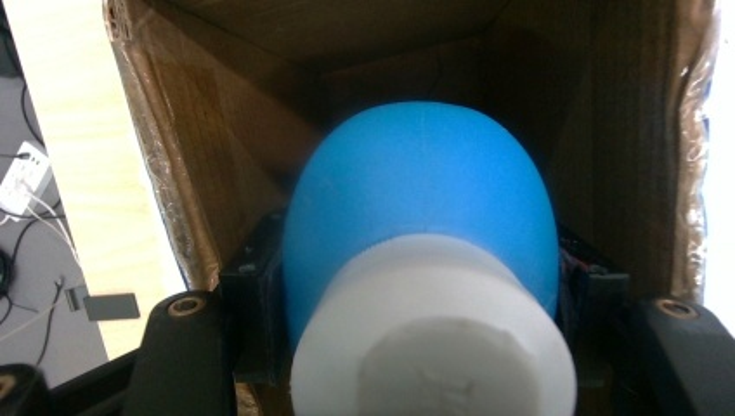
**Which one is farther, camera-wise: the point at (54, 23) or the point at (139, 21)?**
The point at (54, 23).

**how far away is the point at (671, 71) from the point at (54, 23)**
347 millimetres.

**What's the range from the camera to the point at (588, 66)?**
93 millimetres.

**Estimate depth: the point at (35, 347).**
1155 millimetres.

